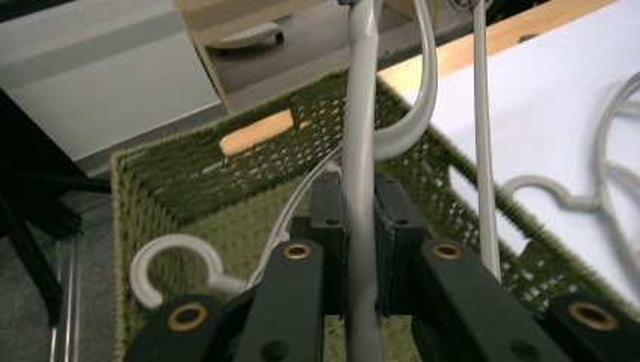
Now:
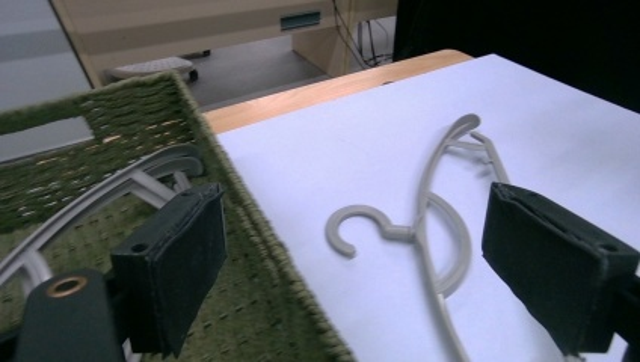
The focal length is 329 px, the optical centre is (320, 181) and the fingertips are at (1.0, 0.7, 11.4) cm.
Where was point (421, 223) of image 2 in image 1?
[605, 194]
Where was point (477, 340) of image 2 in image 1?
out of view
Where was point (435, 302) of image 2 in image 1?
[634, 270]
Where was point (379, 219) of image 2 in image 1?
[556, 189]
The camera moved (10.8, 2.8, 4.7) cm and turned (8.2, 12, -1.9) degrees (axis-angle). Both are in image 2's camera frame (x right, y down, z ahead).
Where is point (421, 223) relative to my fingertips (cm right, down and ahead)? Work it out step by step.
Same point in image 1: (605, 194)
Lens distortion: small
Without the rotation = (605, 194) rotated by (-8.2, -12, 1.9) degrees = (504, 244)
Disparity in x = 504 - 421 = 83 px
Pixels from centre = 504 - 320 = 184 px
Depth = (focal length * move right - pixels from centre * move ahead) / disparity = (329 * 10.8 - 184 * 4.7) / 83 = (3553.2 - 864.8) / 83 = 2688.4 / 83 = 32.4 cm
Right of the camera = (x - centre x) * depth / focal length = (421 - 320) * 32.4 / 329 = 9.9 cm
Down from the camera = (y - centre y) * depth / focal length = (223 - 181) * 32.4 / 329 = 4.1 cm
From the fingertips = (right, down, depth) - fingertips = (9.9, 4.1, 32.4) - (1.0, 0.7, 11.4) = (8.9, 3.4, 21.0) cm
Between the fingers? no
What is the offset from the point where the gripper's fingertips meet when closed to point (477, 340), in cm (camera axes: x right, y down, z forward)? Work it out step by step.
Same point in image 1: out of view, so can't triangulate
Depth ~ 24.9 cm
Right of the camera ~ 12.0 cm
Down from the camera ~ 12.2 cm
From the fingertips = (right, down, depth) - fingertips = (12.0, 12.2, 24.9) - (1.0, 0.7, 11.4) = (11.0, 11.5, 13.5) cm
Between the fingers? no
